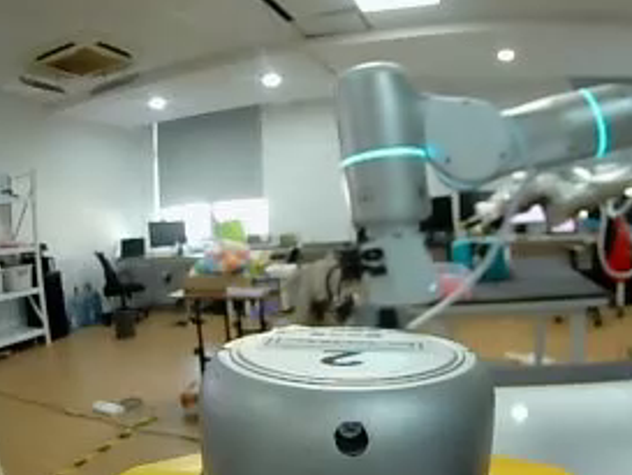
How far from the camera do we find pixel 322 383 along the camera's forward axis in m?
0.071

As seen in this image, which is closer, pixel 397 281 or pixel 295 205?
pixel 397 281

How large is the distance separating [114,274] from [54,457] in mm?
3303

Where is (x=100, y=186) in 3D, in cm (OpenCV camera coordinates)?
(-252.4, -59.9, 533.9)

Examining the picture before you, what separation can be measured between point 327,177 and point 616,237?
113.55 inches

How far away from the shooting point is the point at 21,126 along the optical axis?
4.417m

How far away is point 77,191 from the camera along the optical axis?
507.2 cm

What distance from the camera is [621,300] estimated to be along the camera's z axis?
3.879m

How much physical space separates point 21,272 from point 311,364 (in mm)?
5027

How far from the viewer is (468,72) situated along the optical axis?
4.684m

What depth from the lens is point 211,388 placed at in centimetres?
8.0

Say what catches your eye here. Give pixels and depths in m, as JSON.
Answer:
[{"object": "probe", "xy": [348, 441], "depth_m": 0.067}]

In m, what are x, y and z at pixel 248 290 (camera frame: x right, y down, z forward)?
(-0.302, 0.238, 2.182)

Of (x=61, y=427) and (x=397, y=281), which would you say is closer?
(x=397, y=281)

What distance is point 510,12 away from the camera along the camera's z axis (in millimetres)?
3455

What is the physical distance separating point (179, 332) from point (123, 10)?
10.038 ft

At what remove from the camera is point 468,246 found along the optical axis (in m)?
1.986

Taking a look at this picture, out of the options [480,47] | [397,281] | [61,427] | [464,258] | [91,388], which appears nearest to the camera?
[397,281]
